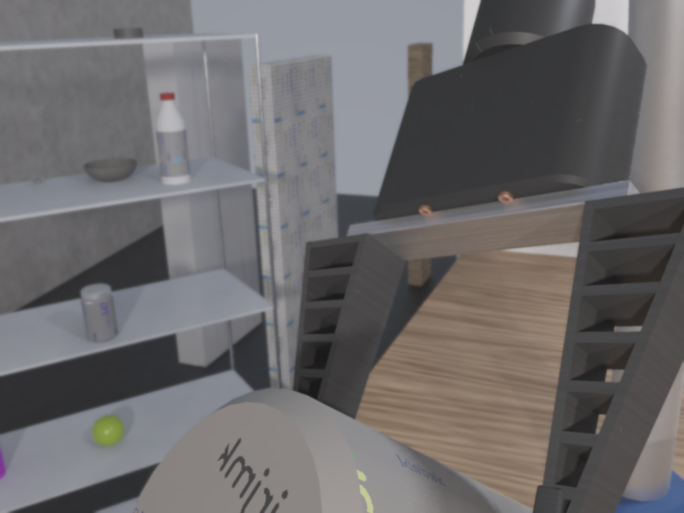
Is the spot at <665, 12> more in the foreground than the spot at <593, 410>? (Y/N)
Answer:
N
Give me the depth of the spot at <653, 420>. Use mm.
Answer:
Roughly 193 millimetres
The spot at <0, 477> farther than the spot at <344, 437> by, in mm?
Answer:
Roughly 1370 millimetres
